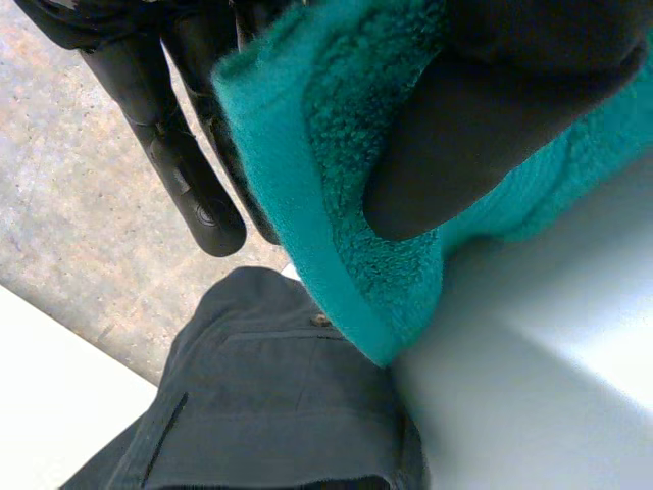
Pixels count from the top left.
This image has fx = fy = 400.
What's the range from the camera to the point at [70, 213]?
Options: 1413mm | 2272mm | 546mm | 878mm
546mm

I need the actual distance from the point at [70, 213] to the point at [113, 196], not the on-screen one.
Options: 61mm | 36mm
61mm

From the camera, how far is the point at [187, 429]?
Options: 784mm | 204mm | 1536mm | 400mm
204mm

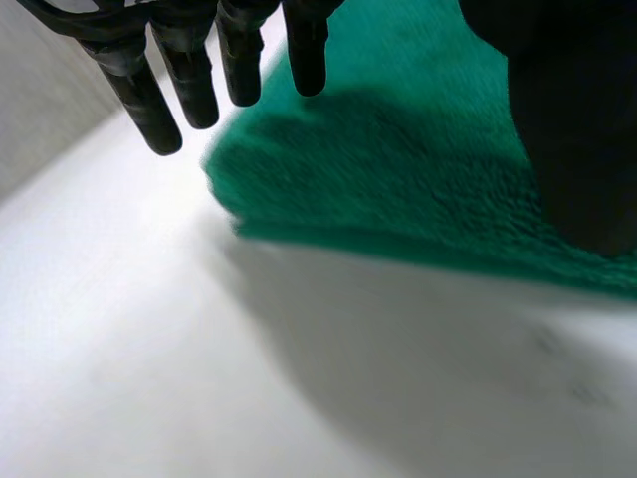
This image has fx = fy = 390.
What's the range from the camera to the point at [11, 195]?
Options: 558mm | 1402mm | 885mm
558mm

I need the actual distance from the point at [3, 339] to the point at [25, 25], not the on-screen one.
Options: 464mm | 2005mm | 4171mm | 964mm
464mm

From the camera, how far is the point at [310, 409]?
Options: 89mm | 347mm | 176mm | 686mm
176mm

